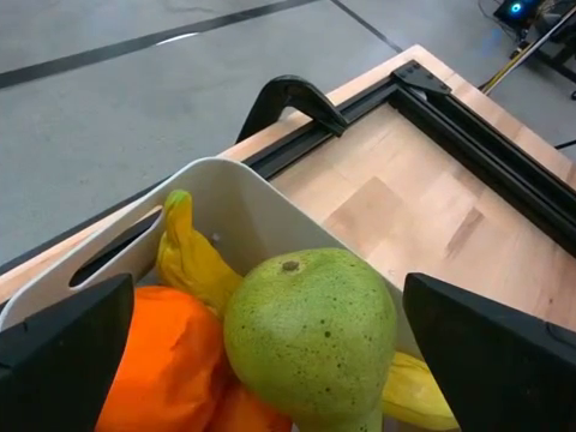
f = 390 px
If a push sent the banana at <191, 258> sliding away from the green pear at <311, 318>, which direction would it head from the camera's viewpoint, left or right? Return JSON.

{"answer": "left"}

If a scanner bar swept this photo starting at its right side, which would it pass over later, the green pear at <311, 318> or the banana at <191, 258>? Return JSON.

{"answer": "the banana"}

